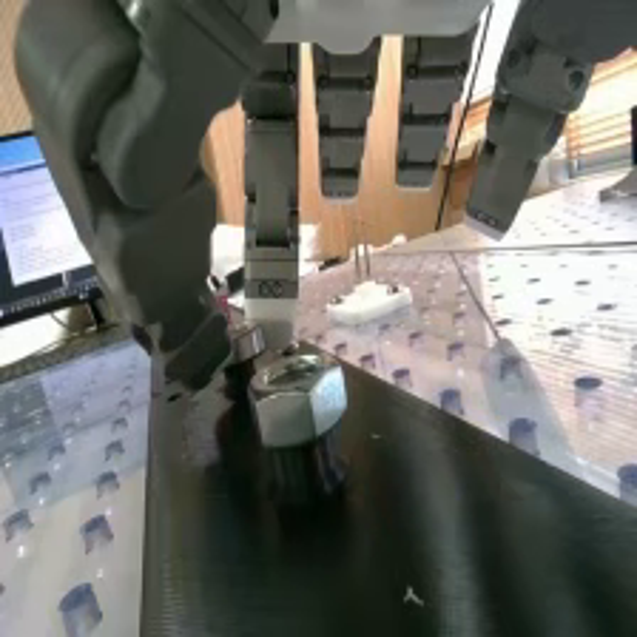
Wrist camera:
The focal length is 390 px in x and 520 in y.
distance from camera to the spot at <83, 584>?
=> 3.3 in.
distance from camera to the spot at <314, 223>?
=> 108.1 in.
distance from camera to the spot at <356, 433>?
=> 3.6 in.
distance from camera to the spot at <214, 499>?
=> 3.3 in.
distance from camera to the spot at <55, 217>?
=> 35.7 in.
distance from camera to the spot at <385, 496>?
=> 2.8 in.
